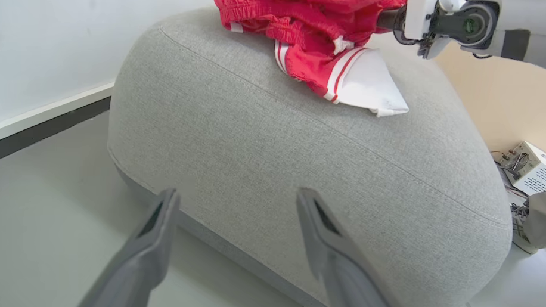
> From the camera's point of view, is the point @ 308,0 or the surface at 236,282 farther away?
surface at 236,282
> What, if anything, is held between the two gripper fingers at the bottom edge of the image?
Nothing; they are empty.
> Hey, which is nearer the camera, the surface at 203,65 or the surface at 195,233?
surface at 203,65
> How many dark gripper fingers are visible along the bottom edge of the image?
Two fingers.
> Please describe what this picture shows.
The picture shows a grey upholstered seat on a grey floor, with red and white fabric lying on top, part of a robotic arm at the upper right, and two dark gripper fingers in the foreground.
> Check whether the distance from the camera to the surface at 490,5 exceeds 70 centimeters. (yes/no)
No
> What's the camera depth reading for the surface at 472,202? (Unit: cm) Just the number.
35.1
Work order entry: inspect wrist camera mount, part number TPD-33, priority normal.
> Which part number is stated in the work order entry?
The stated part number is TPD-33.
